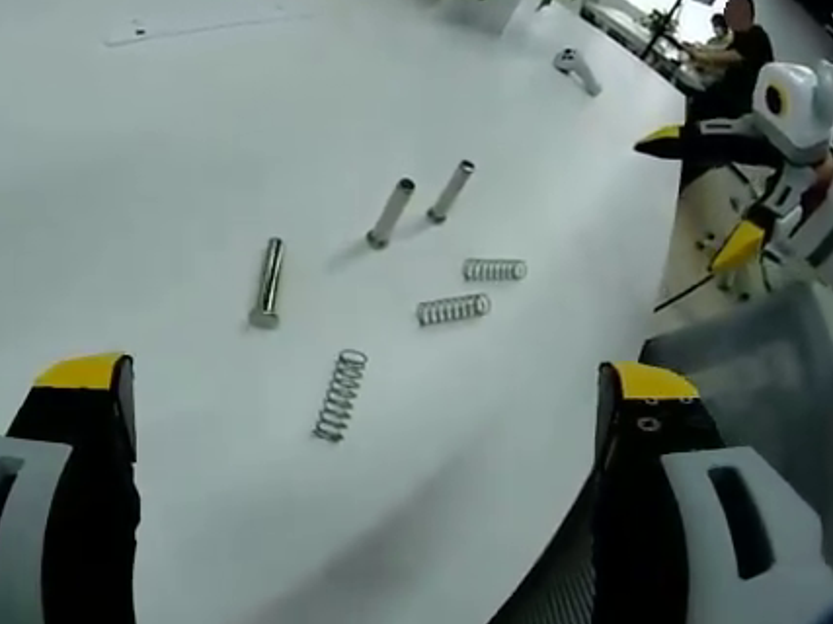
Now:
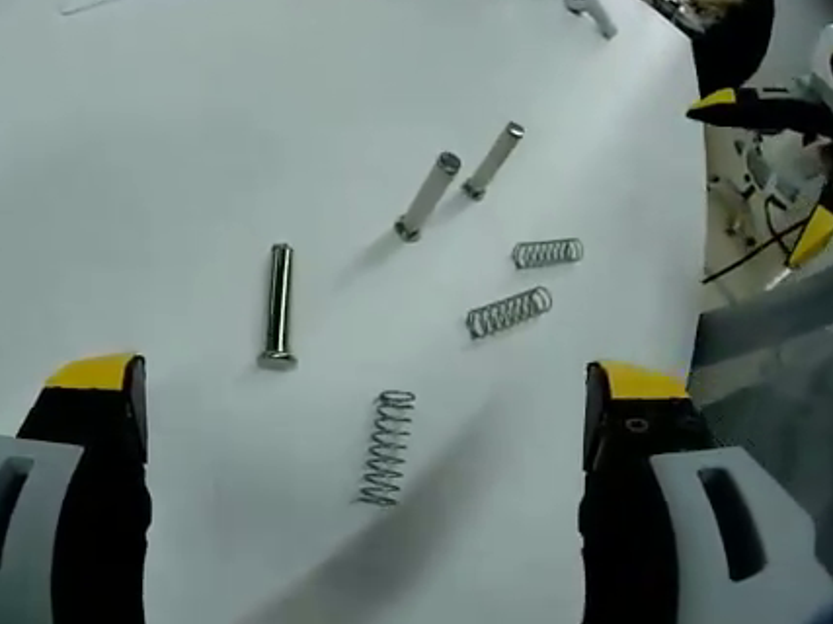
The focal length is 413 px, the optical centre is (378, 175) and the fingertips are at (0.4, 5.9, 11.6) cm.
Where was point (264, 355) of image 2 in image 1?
[255, 312]
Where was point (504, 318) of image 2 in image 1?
[448, 314]
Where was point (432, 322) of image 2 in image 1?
[390, 311]
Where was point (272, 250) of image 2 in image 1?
[268, 242]
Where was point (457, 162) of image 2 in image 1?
[412, 186]
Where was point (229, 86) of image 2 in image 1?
[245, 119]
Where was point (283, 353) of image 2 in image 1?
[271, 312]
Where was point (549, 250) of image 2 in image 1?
[495, 268]
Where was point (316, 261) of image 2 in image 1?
[302, 254]
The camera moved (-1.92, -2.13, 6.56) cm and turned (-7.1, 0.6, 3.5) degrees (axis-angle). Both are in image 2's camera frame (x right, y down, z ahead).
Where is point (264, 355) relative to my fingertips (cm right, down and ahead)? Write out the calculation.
Match in image 1: (255, 312)
Lens distortion: noticeable, but triangulation still works here
Corrected for the turn = (255, 312) rotated by (7.1, -0.6, -3.5) degrees = (261, 265)
Parallax in y = 265 - 355 = -90 px
Pixels from centre = 265 - 175 = 90 px
Depth = (focal length * move down - pixels from centre * move ahead) / parallax = (413 * (-2.13) - 90 * 6.56) / (-90) = (-879.69 - 590.4) / (-90) = -1470.09 / (-90) = 16.3 cm
Right of the camera ≈ -5.0 cm
Down from the camera ≈ 7.9 cm
Offset = (right, down, depth) - fingertips = (-5.0, 7.9, 16.3) - (0.4, 5.9, 11.6) = (-5.4, 2.0, 4.7) cm
Would the fingertips close on that exact spot? no
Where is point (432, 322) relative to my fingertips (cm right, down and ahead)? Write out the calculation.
Match in image 1: (390, 311)
Lens distortion: small
Corrected for the turn = (390, 311) rotated by (7.1, -0.6, -3.5) degrees = (392, 255)
Parallax in y = 255 - 322 = -67 px
Pixels from centre = 255 - 175 = 80 px
Depth = (focal length * move down - pixels from centre * move ahead) / parallax = (413 * (-2.13) - 80 * 6.56) / (-67) = (-879.69 - 524.8) / (-67) = -1404.49 / (-67) = 21.0 cm
Right of the camera ≈ 2.9 cm
Down from the camera ≈ 7.8 cm
Offset = (right, down, depth) - fingertips = (2.9, 7.8, 21.0) - (0.4, 5.9, 11.6) = (2.5, 1.9, 9.4) cm
Would the fingertips close on that exact spot? no
